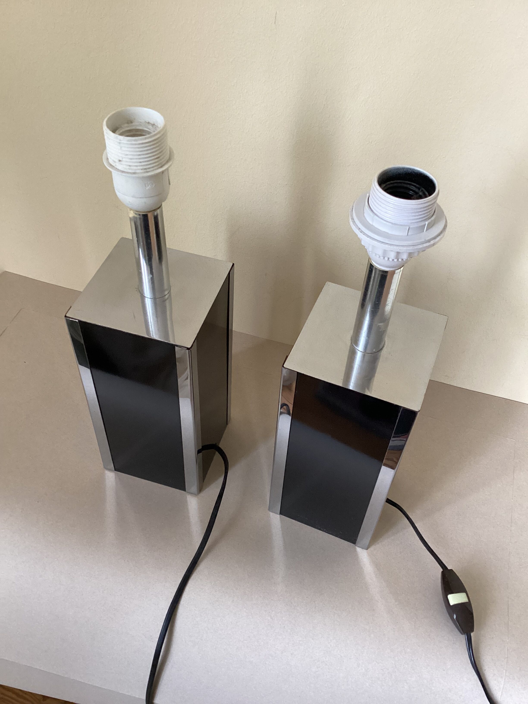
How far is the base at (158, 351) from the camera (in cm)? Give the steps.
Endpoints: (171, 248), (164, 485)
Actual size ≈ 21.9 cm
Size in the image = √((171 - 164)² + (485 - 248)²) = 237 px
Focal length ≈ 630 px
Distance from the camera = focal length × actual size / size in the image = 630 × 21.9 / 237 = 58.2 cm
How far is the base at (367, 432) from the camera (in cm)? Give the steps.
Endpoints: (397, 303), (313, 527)
Actual size ≈ 21.2 cm
Size in the image = √((397 - 313)² + (527 - 303)²) = 239 px
Distance from the camera = focal length × actual size / size in the image = 630 × 21.2 / 239 = 55.9 cm
